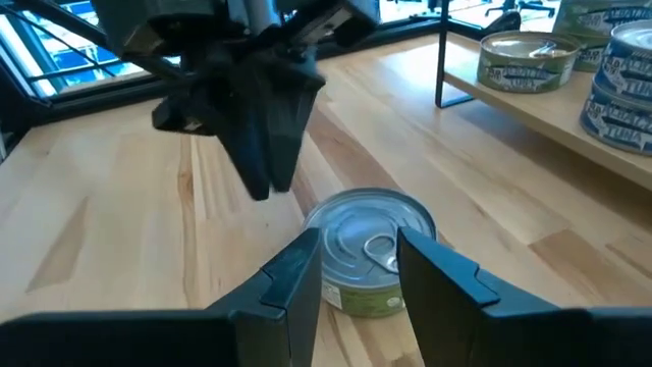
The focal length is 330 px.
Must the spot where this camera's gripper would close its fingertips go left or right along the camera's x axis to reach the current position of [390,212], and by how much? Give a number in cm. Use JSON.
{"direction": "right", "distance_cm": 2.7}

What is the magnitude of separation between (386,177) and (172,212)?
0.20 metres

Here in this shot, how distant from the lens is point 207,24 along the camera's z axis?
192 mm

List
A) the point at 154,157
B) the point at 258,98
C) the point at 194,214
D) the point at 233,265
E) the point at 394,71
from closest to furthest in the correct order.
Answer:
the point at 258,98, the point at 233,265, the point at 194,214, the point at 154,157, the point at 394,71

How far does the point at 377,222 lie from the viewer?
0.21 meters

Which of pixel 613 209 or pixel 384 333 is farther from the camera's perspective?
pixel 613 209

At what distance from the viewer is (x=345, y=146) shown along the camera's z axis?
1.166ft

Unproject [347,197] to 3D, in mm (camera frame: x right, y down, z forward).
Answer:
(10, 9, 234)

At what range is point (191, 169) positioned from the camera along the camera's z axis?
0.35 metres

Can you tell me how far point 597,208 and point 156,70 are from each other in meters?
0.57

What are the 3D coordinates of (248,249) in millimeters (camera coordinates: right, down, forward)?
(-65, 50, 253)

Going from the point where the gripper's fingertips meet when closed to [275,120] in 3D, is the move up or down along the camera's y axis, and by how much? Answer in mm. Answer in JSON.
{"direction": "up", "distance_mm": 56}

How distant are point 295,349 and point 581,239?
24.2 cm

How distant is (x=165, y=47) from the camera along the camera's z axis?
194 millimetres

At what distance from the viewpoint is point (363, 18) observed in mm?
178

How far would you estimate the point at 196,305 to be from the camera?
21.9 cm

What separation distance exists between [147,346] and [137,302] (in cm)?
23.0

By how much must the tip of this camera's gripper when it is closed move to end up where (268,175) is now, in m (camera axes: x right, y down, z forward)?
(-0.050, -0.024, 0.096)

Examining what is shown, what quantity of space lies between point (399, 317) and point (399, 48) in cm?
52.1

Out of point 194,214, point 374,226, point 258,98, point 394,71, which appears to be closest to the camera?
point 258,98

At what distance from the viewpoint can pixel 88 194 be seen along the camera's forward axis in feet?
1.10

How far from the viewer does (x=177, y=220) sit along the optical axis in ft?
0.95

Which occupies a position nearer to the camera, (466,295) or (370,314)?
(466,295)

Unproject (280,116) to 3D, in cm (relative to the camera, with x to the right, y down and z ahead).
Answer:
(-3.2, -4.1, 20.2)

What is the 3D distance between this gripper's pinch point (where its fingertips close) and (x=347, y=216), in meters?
0.11

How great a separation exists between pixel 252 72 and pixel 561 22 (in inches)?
12.81

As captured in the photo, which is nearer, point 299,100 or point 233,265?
point 299,100
